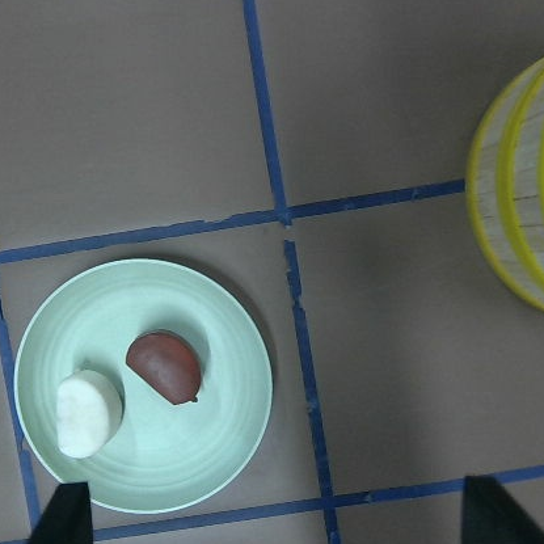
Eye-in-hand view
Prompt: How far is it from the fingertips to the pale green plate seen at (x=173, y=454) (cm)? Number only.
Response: 34.9

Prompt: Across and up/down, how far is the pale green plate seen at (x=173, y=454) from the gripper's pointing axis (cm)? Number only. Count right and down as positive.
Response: [-5.7, 12.2]

